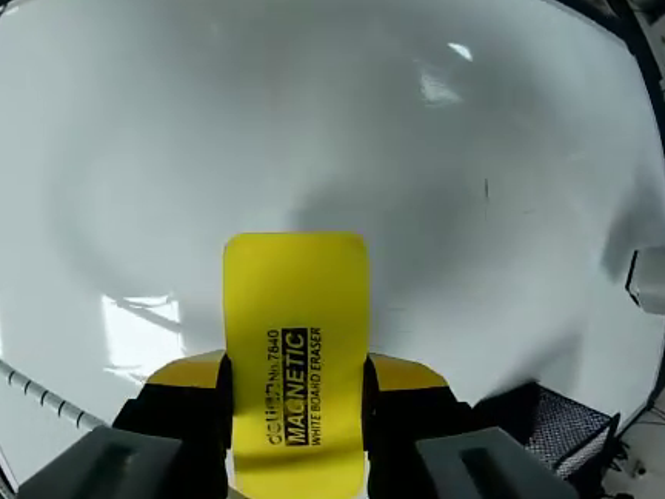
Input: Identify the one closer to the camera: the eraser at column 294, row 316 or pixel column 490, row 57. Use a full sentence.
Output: Of the eraser at column 294, row 316 and pixel column 490, row 57, the one in front from the camera's view is the eraser at column 294, row 316.
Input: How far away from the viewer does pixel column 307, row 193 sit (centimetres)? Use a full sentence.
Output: The camera is separated from pixel column 307, row 193 by 18.8 cm.
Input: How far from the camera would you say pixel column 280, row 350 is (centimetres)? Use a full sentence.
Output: The camera sees pixel column 280, row 350 at a depth of 9.8 cm.
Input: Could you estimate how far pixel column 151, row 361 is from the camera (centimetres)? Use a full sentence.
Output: From the look of it, pixel column 151, row 361 is 17.1 cm from the camera.
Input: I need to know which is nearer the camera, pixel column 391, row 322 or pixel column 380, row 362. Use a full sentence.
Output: Of pixel column 391, row 322 and pixel column 380, row 362, nearest the camera position is pixel column 380, row 362.
